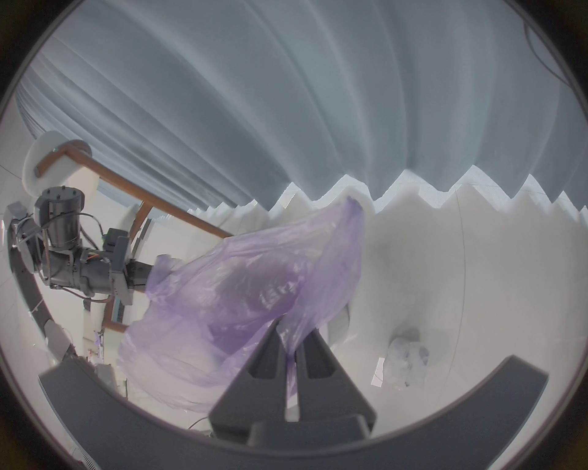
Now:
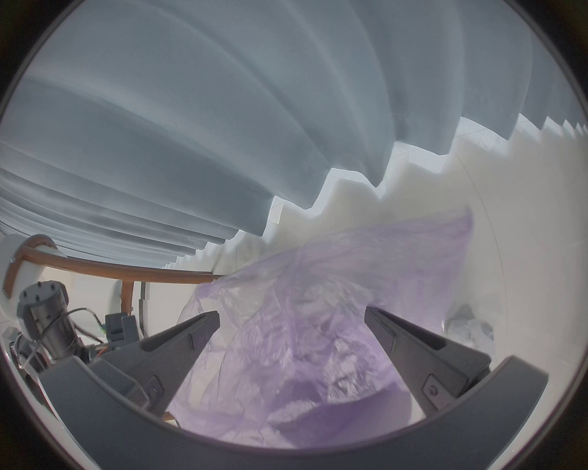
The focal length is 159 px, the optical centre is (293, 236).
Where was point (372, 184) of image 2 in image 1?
[372, 197]
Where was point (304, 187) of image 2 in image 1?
[315, 181]
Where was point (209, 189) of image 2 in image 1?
[241, 156]
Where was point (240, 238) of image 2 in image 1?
[250, 207]
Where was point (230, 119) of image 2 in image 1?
[275, 110]
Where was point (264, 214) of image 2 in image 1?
[277, 194]
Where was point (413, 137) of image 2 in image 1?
[420, 169]
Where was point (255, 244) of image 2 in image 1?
[260, 217]
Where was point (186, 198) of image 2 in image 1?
[220, 157]
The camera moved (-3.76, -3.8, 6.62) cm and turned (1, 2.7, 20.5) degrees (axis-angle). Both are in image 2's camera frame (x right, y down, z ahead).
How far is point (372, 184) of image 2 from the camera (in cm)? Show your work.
Match in image 1: (372, 197)
Lens distortion: too large to triangulate
Depth ≈ 34.2 cm
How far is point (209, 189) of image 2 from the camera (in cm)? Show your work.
Match in image 1: (241, 156)
Lens distortion: too large to triangulate
Depth ≈ 34.3 cm
